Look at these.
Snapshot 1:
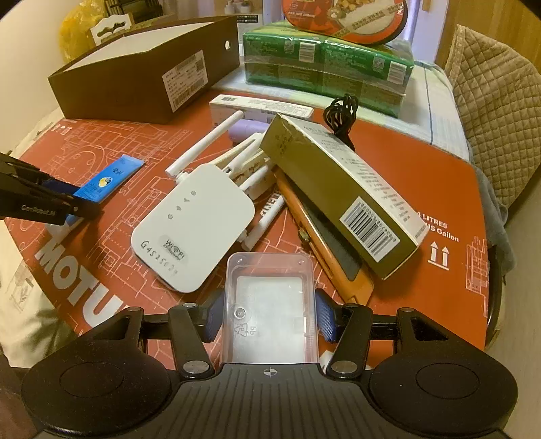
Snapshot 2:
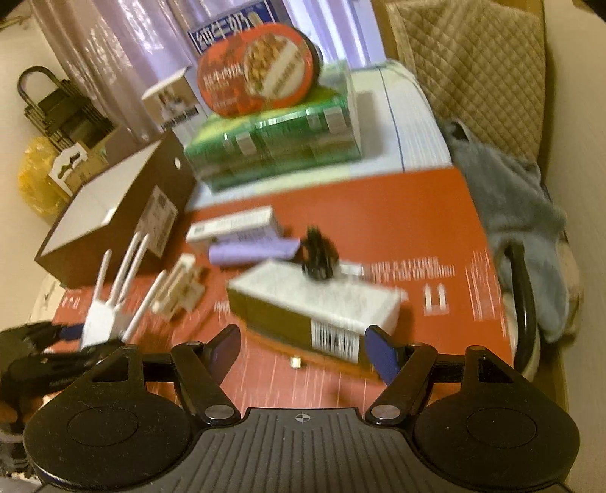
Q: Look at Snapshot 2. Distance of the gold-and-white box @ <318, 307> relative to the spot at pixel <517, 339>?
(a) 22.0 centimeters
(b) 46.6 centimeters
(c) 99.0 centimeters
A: a
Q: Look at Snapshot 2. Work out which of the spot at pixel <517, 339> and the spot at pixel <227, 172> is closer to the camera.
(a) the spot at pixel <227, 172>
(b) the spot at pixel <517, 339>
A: b
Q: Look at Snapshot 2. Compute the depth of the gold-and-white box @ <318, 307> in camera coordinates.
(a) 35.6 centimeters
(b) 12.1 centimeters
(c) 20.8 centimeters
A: c
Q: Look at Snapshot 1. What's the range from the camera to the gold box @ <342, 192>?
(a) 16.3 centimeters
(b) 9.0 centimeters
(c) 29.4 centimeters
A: a
